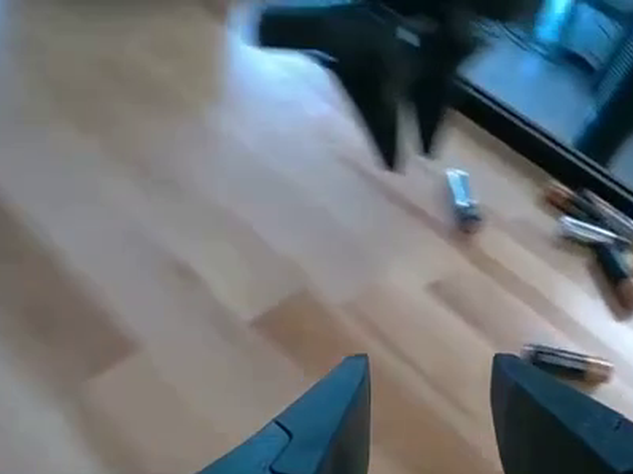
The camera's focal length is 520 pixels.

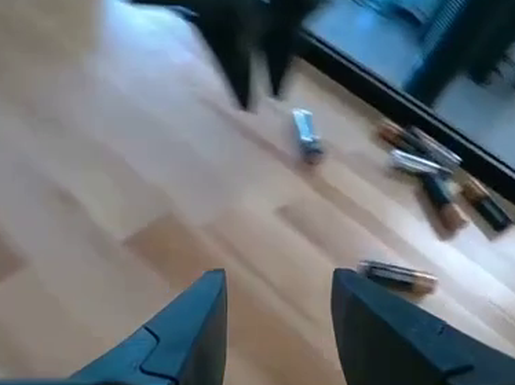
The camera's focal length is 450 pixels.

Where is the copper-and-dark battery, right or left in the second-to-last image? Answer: Right
